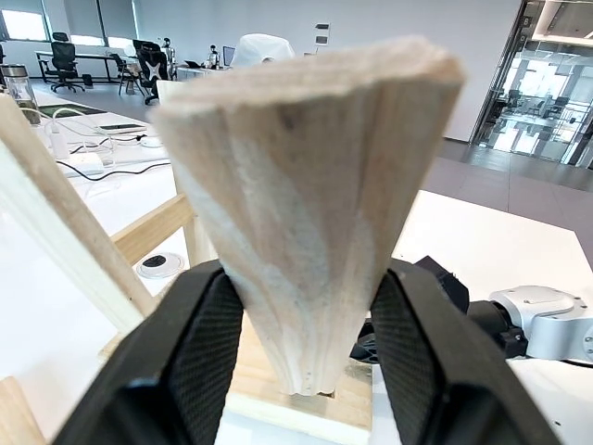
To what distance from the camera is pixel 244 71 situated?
0.050m

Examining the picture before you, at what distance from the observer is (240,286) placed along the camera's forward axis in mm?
78

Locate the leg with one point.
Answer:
(306, 186)

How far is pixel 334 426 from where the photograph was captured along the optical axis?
21.5cm

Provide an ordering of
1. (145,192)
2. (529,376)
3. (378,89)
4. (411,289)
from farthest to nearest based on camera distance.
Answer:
(145,192) > (529,376) > (411,289) > (378,89)

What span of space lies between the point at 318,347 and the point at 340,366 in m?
0.031

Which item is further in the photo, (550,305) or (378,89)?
(550,305)

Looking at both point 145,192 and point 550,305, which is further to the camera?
point 145,192

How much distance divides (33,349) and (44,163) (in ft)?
0.820

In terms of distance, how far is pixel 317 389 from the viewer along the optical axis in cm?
13.2

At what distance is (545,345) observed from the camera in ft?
0.770

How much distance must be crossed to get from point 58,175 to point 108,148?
32.95 inches

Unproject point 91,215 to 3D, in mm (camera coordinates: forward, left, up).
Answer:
(150, 112, 15)

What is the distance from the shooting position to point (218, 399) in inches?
2.75

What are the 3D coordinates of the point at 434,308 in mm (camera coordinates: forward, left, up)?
(62, -29, -14)

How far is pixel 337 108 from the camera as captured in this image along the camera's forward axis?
4.5 cm

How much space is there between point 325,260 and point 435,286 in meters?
0.028

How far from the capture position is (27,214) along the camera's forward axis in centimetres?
12.8
